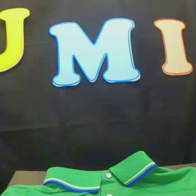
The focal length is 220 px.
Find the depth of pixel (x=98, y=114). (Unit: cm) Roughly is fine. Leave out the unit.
93
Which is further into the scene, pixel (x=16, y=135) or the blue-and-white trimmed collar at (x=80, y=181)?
pixel (x=16, y=135)
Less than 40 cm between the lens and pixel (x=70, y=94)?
no
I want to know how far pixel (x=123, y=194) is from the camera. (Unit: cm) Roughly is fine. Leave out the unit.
31
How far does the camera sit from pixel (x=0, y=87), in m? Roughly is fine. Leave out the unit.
0.86
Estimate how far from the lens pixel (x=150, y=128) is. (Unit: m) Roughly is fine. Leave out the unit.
0.97
